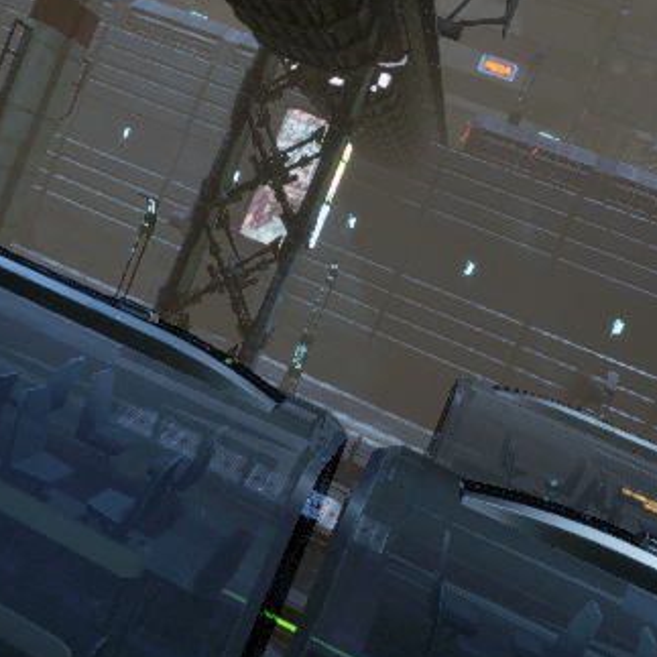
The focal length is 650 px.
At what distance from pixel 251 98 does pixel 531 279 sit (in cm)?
1655

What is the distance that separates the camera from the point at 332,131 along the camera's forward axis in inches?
618

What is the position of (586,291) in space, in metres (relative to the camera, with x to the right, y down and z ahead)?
(11.09, -1.73, 27.70)

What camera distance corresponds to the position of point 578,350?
27778mm

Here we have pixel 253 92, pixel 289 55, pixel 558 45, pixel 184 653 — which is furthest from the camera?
pixel 558 45

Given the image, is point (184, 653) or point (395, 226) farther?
point (395, 226)

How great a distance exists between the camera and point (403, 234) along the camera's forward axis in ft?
95.3

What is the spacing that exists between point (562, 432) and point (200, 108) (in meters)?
21.8

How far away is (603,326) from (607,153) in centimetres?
1599

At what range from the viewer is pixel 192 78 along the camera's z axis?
30.3 m

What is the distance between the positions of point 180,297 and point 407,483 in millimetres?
9795

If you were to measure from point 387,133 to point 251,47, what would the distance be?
505 inches

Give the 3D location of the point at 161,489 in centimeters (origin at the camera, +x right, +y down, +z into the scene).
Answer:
(-157, 147, 646)

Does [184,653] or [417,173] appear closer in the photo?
[184,653]

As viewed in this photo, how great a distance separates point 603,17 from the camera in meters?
36.0

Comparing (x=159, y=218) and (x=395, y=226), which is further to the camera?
(x=159, y=218)

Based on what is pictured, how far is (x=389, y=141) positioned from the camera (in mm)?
22578

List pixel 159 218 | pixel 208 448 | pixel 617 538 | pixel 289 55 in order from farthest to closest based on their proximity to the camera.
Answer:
pixel 159 218, pixel 289 55, pixel 208 448, pixel 617 538

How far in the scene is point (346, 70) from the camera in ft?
47.2

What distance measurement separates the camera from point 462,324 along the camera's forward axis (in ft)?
94.0

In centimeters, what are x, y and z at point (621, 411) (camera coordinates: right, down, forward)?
(1230, 329, 2773)

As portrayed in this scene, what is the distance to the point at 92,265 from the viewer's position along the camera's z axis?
3225cm

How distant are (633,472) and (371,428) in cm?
1347
